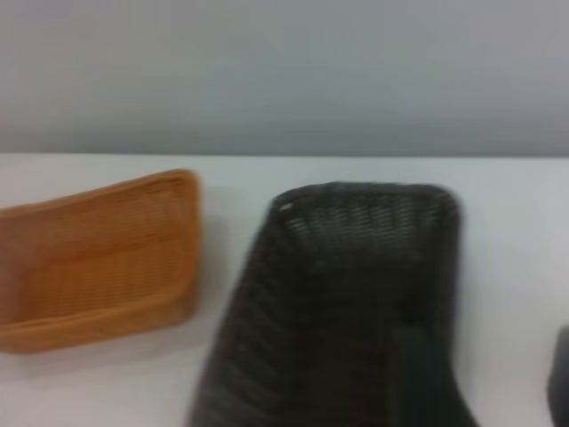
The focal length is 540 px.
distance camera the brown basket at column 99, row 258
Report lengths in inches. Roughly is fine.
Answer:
It's 28 inches away.
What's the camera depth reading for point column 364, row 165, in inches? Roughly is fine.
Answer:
28 inches from the camera.
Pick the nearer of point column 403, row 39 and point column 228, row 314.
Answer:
Point column 228, row 314 is the nearer one.
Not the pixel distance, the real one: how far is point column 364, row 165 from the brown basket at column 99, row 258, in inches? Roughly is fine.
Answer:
15 inches or so.
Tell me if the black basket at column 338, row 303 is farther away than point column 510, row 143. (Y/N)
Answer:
N
